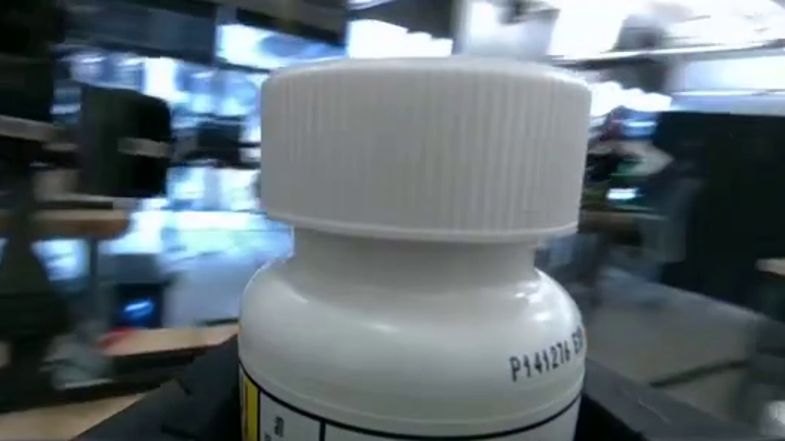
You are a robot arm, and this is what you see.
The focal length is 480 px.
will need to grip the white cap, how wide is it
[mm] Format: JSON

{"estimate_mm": 19}

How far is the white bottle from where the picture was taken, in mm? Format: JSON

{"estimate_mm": 54}

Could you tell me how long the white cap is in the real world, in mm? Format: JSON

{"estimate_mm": 41}

